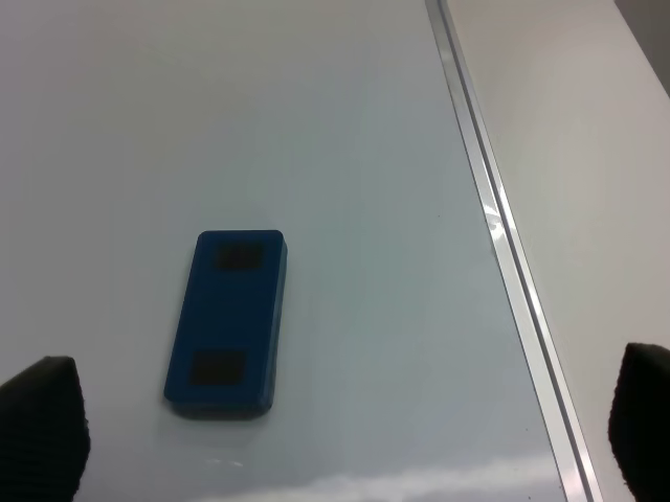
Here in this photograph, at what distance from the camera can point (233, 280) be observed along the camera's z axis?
0.382m

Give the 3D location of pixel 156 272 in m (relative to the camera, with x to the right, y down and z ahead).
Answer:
(-0.117, 0.013, 0.415)

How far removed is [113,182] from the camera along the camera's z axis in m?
0.466

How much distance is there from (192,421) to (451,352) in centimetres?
15.1

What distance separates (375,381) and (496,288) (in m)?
0.098

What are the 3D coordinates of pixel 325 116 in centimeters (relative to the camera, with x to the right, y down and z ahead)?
(-1.0, -10.6, 49.8)

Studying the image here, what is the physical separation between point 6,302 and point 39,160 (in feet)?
0.421

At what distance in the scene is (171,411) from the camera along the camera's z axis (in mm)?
355

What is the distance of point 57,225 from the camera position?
1.452ft

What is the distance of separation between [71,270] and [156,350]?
0.090m

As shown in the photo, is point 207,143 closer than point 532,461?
No

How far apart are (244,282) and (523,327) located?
6.58 inches

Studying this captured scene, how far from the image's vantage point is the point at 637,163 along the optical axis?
0.452 m

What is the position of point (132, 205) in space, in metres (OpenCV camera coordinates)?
(-0.144, -0.033, 0.451)

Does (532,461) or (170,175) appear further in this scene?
(170,175)

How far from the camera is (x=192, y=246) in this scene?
16.80 inches

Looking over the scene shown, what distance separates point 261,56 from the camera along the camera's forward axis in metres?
0.549

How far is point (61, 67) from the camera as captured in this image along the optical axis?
1.810 feet

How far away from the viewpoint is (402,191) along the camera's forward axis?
44.6 cm

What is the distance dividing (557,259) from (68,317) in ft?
1.006
